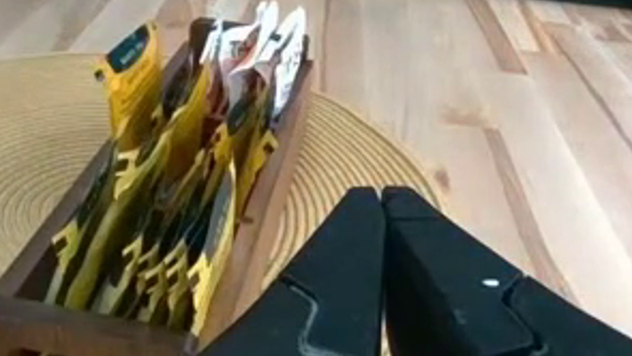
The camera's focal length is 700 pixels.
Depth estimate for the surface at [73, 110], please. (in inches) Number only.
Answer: 17
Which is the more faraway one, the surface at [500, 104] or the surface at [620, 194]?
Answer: surface at [500, 104]
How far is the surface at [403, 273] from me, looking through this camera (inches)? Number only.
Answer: 3
